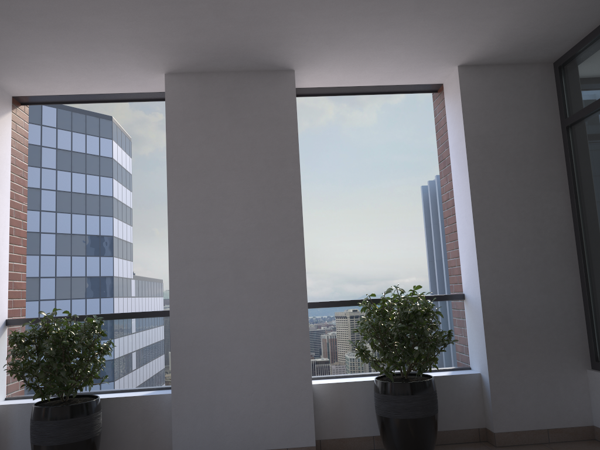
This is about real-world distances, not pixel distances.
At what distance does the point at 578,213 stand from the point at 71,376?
395 cm

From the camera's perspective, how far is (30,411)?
374 centimetres

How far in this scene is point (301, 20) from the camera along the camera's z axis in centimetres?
331

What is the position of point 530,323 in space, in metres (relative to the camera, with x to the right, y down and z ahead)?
(1.72, 0.74, 3.89)

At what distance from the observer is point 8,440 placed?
3707 millimetres

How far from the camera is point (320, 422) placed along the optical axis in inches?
151

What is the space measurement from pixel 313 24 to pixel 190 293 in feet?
6.70

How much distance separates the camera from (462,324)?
420 centimetres

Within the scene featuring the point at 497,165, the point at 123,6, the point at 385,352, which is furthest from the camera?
the point at 497,165

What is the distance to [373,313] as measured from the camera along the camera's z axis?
146 inches

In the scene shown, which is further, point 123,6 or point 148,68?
point 148,68

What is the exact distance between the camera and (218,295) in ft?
12.4

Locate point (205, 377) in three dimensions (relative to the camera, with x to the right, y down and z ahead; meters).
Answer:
(-0.67, 1.08, 3.70)

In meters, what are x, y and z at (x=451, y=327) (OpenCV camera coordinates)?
(1.22, 0.83, 4.19)

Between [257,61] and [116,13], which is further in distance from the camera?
[257,61]

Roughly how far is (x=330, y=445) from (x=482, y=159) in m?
2.45

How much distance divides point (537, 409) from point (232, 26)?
3.44 metres

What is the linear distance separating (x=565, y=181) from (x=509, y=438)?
6.51 feet

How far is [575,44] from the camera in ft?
12.7

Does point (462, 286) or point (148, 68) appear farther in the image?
point (462, 286)

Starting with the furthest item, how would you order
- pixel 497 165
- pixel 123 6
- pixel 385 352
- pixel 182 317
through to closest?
pixel 497 165 > pixel 182 317 > pixel 385 352 > pixel 123 6

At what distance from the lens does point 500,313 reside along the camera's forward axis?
3.88 metres

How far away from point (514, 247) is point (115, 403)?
3.19 meters
